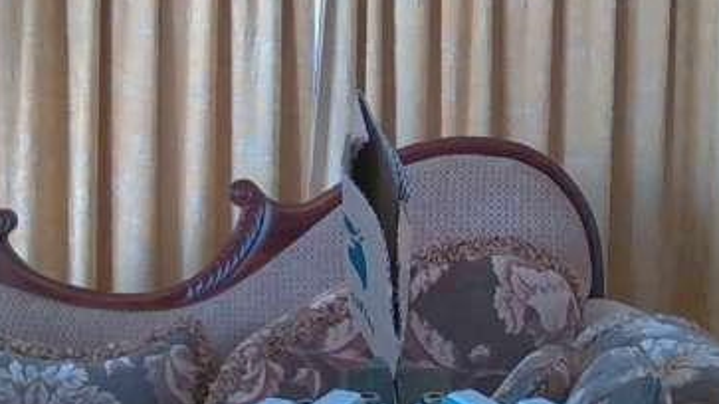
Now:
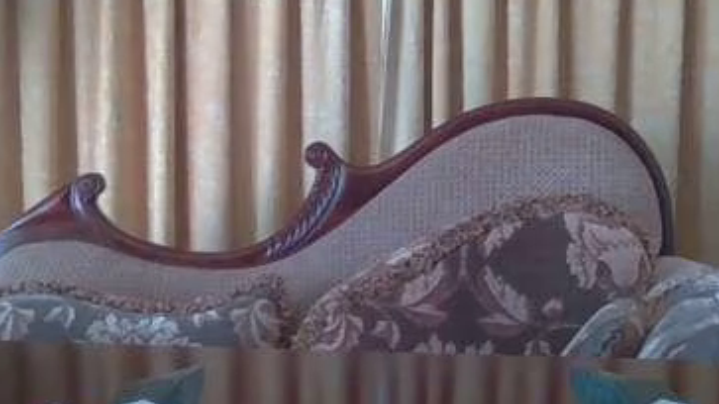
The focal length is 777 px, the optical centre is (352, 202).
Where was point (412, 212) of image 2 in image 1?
[339, 253]
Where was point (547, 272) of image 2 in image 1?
[474, 317]
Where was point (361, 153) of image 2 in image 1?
[291, 190]
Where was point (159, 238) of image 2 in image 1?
[78, 279]
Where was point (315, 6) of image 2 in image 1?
[246, 40]
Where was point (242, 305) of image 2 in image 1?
[157, 351]
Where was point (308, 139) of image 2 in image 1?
[235, 175]
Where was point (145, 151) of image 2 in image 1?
[66, 185]
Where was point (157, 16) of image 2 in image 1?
[81, 46]
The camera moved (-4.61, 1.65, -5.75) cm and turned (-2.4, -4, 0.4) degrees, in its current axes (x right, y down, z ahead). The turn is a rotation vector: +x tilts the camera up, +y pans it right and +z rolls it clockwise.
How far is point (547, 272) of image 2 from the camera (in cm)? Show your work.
Match in image 1: (474, 317)
Lens distortion: small
Corrected for the turn = (474, 317) rotated by (2.4, 4, -0.4) degrees = (530, 284)
Shift in x = 530 − 547 = -17 px
Pixels from centre = 530 − 352 = 178 px
Depth = (focal length × move right − pixels from centre × move ahead) ÷ shift = (777 × (-4.61) − 178 × (-5.75)) ÷ (-17) = (-3581.97 − (-1023.5)) ÷ (-17) = -2558.47 ÷ (-17) = 150.5 cm
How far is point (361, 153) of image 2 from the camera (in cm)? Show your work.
Match in image 1: (291, 190)
Lens distortion: small
Corrected for the turn = (291, 190) rotated by (2.4, 4, -0.4) degrees = (345, 158)
Shift in x = 345 − 361 = -16 px
Pixels from centre = 345 − 352 = -7 px
Depth = (focal length × move right − pixels from centre × move ahead) ÷ shift = (777 × (-4.61) − (-7) × (-5.75)) ÷ (-16) = (-3581.97 − 40.25) ÷ (-16) = -3622.22 ÷ (-16) = 226.4 cm
